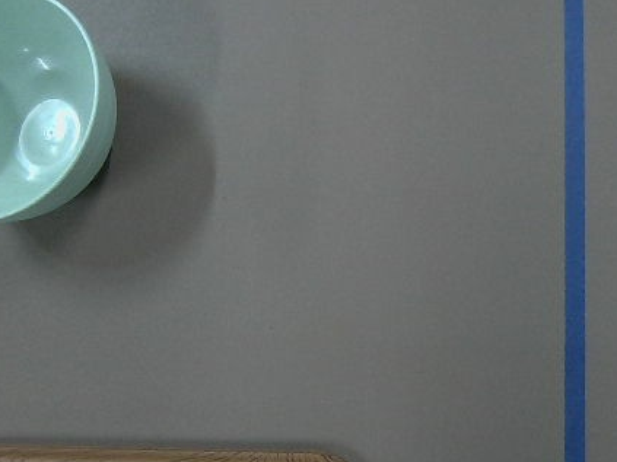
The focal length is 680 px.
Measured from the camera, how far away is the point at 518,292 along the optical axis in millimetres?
347

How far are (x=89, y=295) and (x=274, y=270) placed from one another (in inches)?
4.58

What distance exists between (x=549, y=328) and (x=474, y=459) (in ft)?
0.25

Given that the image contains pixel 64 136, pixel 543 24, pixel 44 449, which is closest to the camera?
pixel 543 24

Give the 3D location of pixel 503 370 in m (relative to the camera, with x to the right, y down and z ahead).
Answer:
(0.101, 0.072, 0.342)

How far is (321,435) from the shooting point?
361 millimetres

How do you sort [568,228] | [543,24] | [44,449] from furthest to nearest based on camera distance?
[44,449] → [543,24] → [568,228]

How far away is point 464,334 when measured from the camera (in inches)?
13.79

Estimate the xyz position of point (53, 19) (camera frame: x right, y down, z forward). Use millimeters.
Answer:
(-145, -121, 404)

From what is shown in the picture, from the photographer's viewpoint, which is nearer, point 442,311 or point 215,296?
point 442,311

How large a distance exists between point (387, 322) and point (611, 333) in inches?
4.52

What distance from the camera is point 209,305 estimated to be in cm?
39.3

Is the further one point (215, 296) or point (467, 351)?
point (215, 296)

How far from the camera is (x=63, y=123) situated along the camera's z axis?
0.44 m

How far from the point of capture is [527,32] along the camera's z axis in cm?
37.1

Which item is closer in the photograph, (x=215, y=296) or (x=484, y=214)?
(x=484, y=214)

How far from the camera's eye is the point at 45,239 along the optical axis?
0.43 metres

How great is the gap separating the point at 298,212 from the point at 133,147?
11.4 cm

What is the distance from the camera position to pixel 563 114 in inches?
14.06

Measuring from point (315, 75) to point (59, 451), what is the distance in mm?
262

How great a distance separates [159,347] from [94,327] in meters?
0.04

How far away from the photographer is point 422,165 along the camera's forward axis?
0.37m

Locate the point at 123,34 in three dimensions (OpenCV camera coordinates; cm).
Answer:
(-11.6, -12.4, 44.2)
